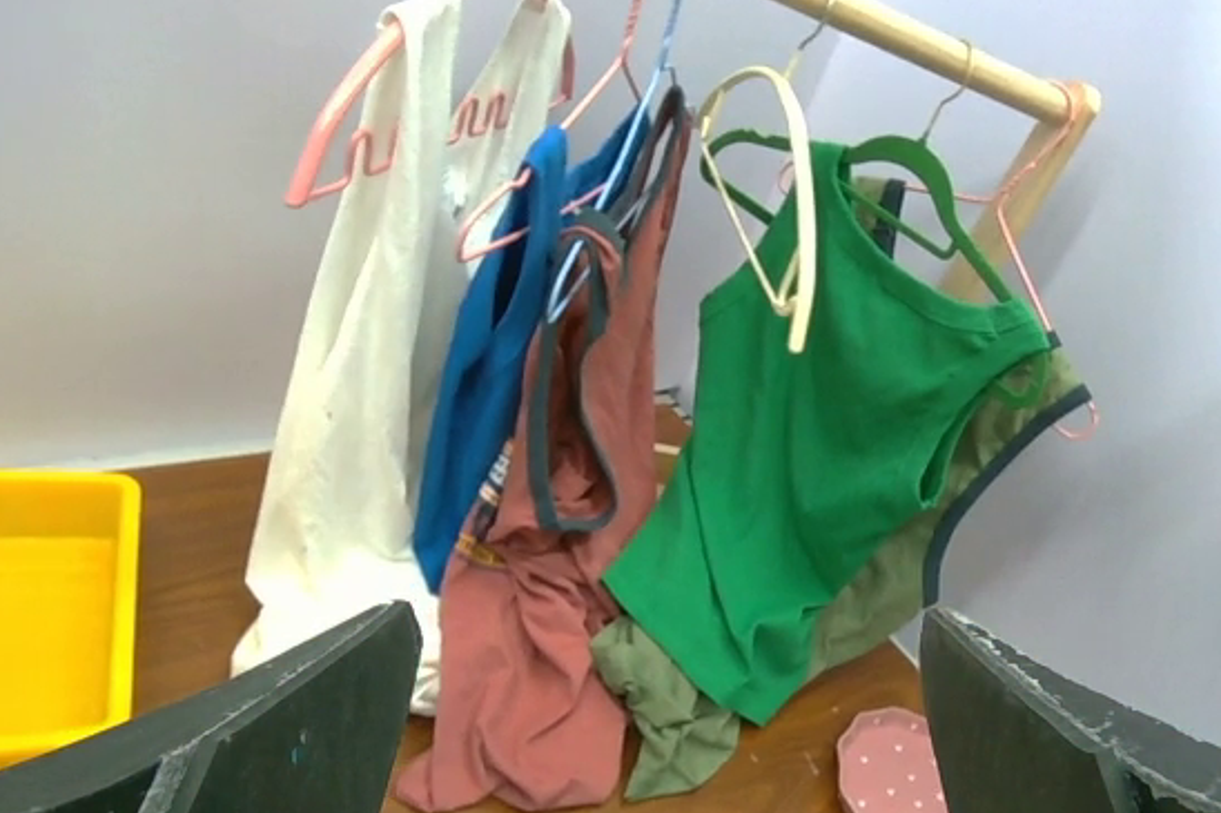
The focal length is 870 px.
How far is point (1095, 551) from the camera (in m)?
0.897
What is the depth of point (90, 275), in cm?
66.8
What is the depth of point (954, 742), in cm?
12.7
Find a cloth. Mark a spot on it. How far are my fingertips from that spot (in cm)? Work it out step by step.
Where the fingertips would meet: pixel (665, 627), depth ≈ 14.8 cm
Cloth: pixel (529, 731), depth ≈ 68.8 cm
Ahead = object depth - fingertip depth = 68.8 - 14.8 = 54.0 cm
Right of the fingertips ≈ -13.8 cm
Down from the fingertips ≈ 17.2 cm
Total distance = √(ahead² + right² + down²) = √(54.0² + (-13.8)² + 17.2²) = 58.3 cm
